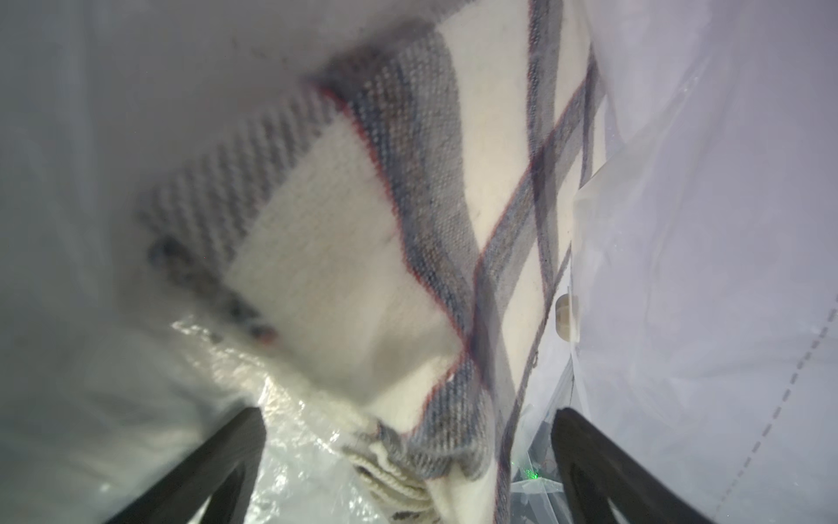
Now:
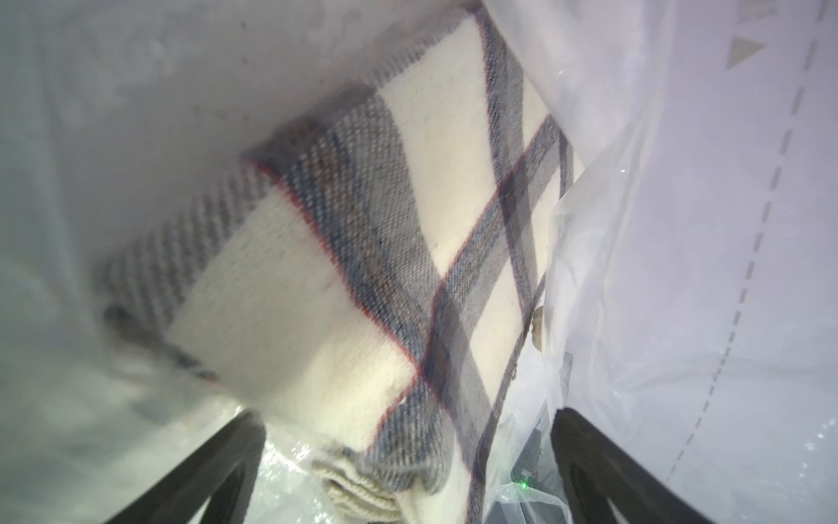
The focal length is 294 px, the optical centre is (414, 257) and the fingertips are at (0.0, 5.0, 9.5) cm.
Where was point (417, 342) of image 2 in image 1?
[464, 316]
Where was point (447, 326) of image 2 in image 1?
[485, 304]
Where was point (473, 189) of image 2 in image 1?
[510, 160]
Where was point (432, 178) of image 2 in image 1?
[478, 139]
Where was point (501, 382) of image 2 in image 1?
[524, 369]
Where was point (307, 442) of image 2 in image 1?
[338, 426]
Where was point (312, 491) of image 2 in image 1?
[346, 474]
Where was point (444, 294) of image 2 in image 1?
[482, 270]
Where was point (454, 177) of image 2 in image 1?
[496, 142]
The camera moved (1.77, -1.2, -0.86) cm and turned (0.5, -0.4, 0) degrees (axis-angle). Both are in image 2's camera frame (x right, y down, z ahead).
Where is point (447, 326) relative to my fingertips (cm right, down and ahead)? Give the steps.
Same point in image 1: (485, 304)
Lens distortion: small
Corrected for the turn = (485, 304) rotated by (-0.5, 0.4, 0) degrees = (487, 307)
Parallax in x = 487 − 447 = 40 px
Pixels from centre = 487 − 414 = 73 px
Depth = (focal length × move right − pixels from centre × move ahead) / parallax = (294 × 1.77 − 73 × (-0.86)) / 40 = (520.38 − (-62.78)) / 40 = 583.16 / 40 = 14.6 cm
Right of the camera ≈ 1.6 cm
Down from the camera ≈ 3.2 cm
From the fingertips = (right, down, depth) − fingertips = (1.6, 3.2, 14.6) − (0.0, 5.0, 9.5) = (1.6, -1.8, 5.1) cm
Would the fingertips close on that exact spot? no
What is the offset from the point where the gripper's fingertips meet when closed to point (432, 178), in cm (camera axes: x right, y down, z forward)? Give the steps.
Same point in image 1: (478, 139)
Lens distortion: small
Corrected for the turn = (478, 139) rotated by (-0.5, 0.4, 0) degrees = (480, 142)
Parallax in x = 480 − 432 = 48 px
Pixels from centre = 480 − 414 = 66 px
Depth = (focal length × move right − pixels from centre × move ahead) / parallax = (294 × 1.77 − 66 × (-0.86)) / 48 = (520.38 − (-56.76)) / 48 = 577.14 / 48 = 12.0 cm
Right of the camera ≈ 0.7 cm
Down from the camera ≈ -3.0 cm
From the fingertips = (right, down, depth) − fingertips = (0.7, -3.0, 12.0) − (0.0, 5.0, 9.5) = (0.7, -8.0, 2.5) cm
Would the fingertips close on that exact spot? no
